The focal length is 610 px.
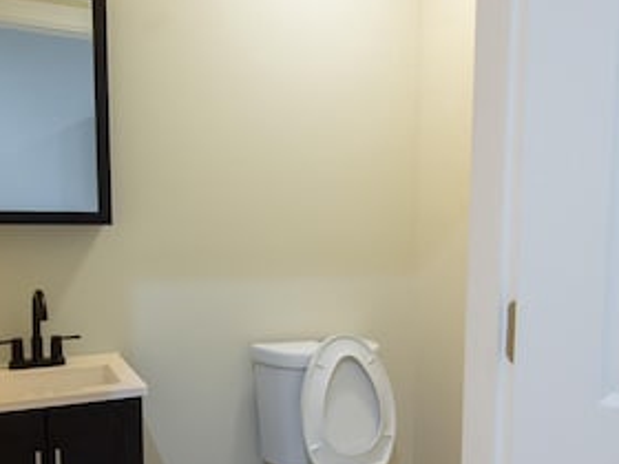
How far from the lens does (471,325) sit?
965 millimetres

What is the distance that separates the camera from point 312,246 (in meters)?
2.37

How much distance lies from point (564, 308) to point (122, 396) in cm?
120

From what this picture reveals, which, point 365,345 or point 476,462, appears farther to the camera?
point 365,345

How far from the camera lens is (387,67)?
253cm

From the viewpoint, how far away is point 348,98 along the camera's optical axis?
8.02 ft

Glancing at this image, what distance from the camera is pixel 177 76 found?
2.14 metres

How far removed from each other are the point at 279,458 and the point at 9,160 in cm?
131

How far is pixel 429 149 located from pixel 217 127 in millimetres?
879

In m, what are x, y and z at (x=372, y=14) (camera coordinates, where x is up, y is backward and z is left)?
(0.85, -2.49, -0.25)

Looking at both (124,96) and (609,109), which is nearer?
(609,109)

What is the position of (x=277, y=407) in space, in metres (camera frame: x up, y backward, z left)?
(-0.63, -2.09, 0.11)

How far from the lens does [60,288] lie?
76.7 inches

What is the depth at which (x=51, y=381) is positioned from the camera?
180cm

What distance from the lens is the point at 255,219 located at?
7.44 feet

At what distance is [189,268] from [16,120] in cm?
72

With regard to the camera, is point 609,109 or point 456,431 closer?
point 609,109

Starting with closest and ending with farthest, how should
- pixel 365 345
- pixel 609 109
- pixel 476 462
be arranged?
1. pixel 609 109
2. pixel 476 462
3. pixel 365 345

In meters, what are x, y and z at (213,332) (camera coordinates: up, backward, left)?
(-0.37, -2.18, 0.35)

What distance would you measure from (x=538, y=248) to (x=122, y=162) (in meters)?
1.55

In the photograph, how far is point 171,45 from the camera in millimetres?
2131

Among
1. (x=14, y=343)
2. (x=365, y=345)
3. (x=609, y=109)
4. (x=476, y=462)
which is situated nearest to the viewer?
(x=609, y=109)

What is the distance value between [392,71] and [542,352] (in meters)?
1.89
